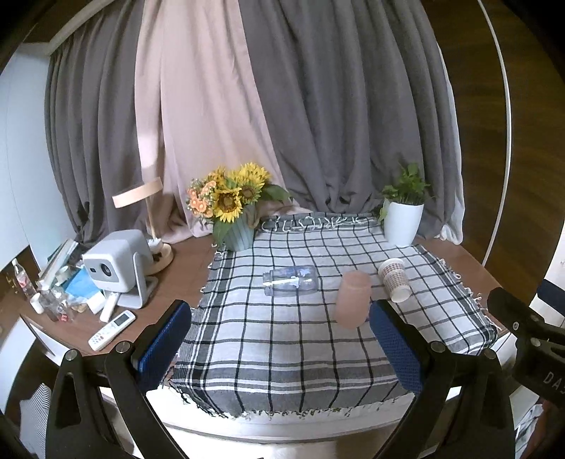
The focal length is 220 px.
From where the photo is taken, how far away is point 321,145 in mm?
677

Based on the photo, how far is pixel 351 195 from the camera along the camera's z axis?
75.5cm

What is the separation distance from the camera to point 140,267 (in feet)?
1.589

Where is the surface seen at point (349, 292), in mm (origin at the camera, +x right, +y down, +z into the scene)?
(126, 98, 376)

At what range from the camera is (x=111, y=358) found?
0.180 ft

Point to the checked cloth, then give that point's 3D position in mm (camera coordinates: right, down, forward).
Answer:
(275, 353), at (-8, 217, 374)

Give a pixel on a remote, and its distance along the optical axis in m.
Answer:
[111, 328], 0.395 m

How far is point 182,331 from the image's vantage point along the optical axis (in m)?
0.093

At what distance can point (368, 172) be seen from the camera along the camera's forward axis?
699 millimetres

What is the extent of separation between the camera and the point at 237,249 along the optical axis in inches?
28.52

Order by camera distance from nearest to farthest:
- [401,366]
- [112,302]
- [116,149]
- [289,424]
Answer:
[401,366], [289,424], [112,302], [116,149]

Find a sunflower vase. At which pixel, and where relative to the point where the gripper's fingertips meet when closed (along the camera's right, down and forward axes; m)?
[233,208], offset (-0.125, -0.118, 0.441)

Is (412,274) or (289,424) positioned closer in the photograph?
(289,424)

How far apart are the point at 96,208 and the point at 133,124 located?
42.2 cm

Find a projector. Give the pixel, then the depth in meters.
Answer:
[115, 265], 0.405 meters

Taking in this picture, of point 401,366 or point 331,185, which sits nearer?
point 401,366

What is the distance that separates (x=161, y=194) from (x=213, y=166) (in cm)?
27.3

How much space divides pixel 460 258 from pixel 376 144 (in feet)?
1.673

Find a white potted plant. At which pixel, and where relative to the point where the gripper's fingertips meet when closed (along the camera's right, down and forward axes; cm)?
(404,217), offset (39.1, -10.4, 46.9)

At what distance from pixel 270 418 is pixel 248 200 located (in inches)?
21.41

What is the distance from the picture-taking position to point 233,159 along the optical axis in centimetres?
71.9

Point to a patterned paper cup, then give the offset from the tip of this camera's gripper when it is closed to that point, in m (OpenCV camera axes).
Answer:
[394, 279], offset (0.267, 0.058, 0.318)

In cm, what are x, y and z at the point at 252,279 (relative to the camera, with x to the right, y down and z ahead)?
(-7.5, 10.8, 58.2)
